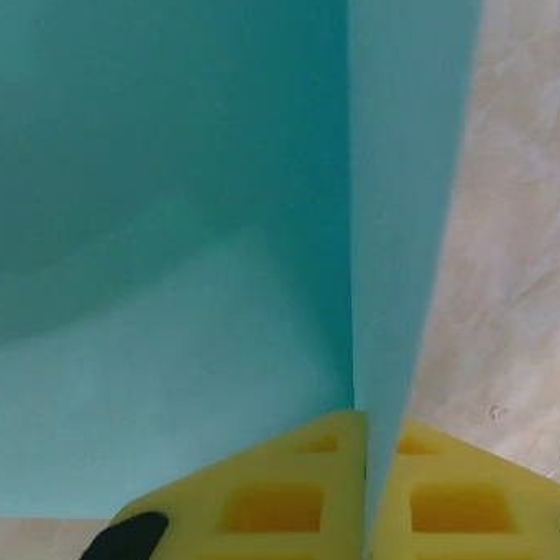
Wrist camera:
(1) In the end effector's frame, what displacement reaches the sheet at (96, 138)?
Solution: 41 mm to the left, 39 mm up, 22 mm forward
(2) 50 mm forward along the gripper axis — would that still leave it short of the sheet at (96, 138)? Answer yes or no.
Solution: no
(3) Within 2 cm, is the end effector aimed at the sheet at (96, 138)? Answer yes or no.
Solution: no
